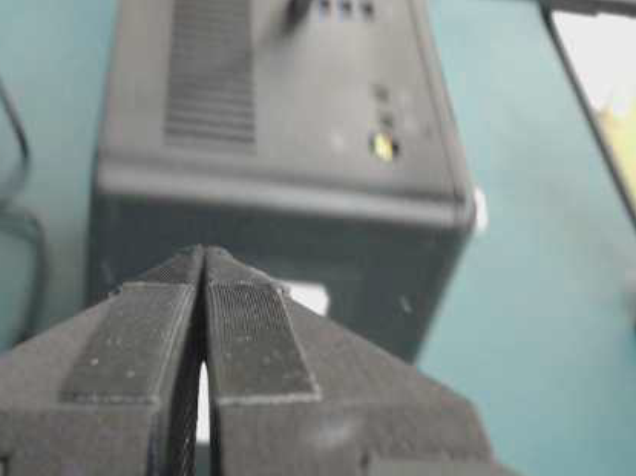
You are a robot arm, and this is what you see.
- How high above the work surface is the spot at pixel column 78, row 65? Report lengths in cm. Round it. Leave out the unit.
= 0
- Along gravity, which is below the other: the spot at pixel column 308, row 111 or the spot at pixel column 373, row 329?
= spot at pixel column 373, row 329
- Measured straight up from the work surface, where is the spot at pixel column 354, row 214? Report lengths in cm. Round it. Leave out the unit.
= 19
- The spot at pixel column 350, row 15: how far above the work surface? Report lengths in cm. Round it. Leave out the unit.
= 20
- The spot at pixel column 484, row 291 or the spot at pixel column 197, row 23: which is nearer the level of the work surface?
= spot at pixel column 484, row 291
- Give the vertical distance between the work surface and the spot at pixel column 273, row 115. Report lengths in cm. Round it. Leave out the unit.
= 20
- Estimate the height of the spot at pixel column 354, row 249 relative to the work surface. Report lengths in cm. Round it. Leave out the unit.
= 18
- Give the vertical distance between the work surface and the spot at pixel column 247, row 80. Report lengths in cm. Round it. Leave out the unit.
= 20
